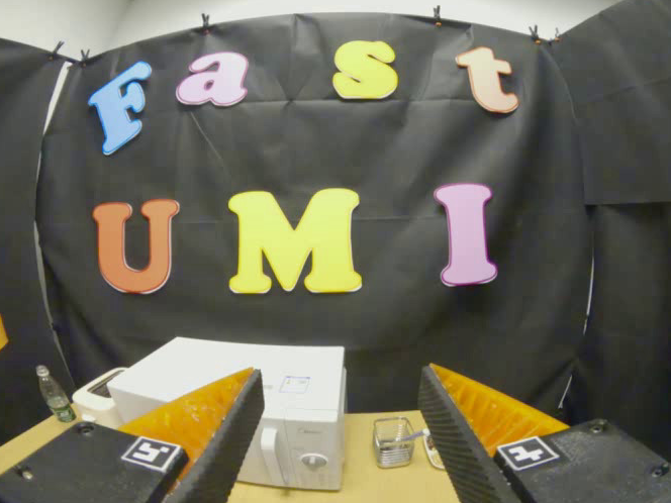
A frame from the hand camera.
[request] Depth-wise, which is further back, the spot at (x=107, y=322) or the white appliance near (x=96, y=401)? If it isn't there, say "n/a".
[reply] the spot at (x=107, y=322)
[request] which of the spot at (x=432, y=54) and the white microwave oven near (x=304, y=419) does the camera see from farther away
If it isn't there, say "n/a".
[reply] the spot at (x=432, y=54)
